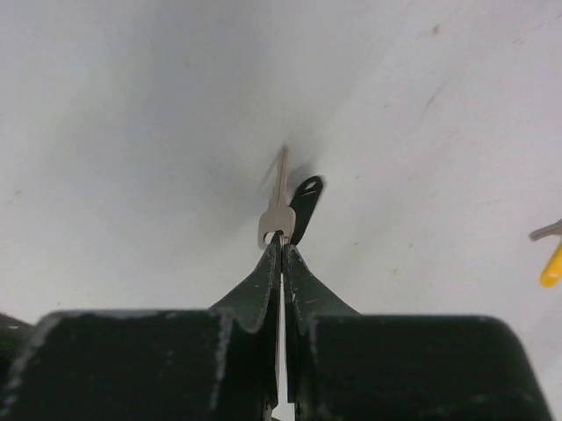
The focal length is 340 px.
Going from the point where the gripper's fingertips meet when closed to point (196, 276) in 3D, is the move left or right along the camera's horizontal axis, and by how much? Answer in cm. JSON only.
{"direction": "left", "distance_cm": 4.7}

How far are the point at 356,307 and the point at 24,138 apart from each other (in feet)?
0.670

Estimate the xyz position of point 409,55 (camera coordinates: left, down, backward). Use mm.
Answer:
(-67, -85, -184)

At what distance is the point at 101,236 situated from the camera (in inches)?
6.46

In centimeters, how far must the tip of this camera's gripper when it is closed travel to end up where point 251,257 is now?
4.8

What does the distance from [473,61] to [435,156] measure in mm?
58

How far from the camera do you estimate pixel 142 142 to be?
0.156m

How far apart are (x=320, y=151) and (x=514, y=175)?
0.496 feet

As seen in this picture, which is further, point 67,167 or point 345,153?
point 345,153

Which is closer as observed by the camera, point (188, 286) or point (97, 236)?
point (97, 236)

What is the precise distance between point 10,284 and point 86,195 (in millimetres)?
56

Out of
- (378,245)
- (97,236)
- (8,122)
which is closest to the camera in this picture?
(8,122)

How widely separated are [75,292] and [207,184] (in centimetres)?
8.5

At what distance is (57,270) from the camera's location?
16.3 centimetres

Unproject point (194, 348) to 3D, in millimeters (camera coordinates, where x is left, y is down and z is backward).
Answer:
(9, 13, -32)

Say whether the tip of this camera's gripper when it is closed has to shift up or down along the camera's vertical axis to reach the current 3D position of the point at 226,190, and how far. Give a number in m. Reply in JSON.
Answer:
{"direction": "up", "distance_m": 0.028}

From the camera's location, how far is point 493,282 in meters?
0.268

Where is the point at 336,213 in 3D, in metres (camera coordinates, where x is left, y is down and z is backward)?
(-0.030, 0.000, -0.201)

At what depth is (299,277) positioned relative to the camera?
10.3 centimetres

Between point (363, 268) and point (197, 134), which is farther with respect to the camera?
point (363, 268)

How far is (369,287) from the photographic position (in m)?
0.229

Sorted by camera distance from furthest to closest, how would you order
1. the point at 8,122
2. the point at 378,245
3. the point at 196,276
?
the point at 378,245 → the point at 196,276 → the point at 8,122

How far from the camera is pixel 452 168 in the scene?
21.7cm

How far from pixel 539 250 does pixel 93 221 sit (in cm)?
31.7

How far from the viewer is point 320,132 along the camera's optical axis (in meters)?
0.181

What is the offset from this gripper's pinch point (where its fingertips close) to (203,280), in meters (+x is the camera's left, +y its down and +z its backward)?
(0.044, 0.020, -0.039)

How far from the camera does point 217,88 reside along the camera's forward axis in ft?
0.518
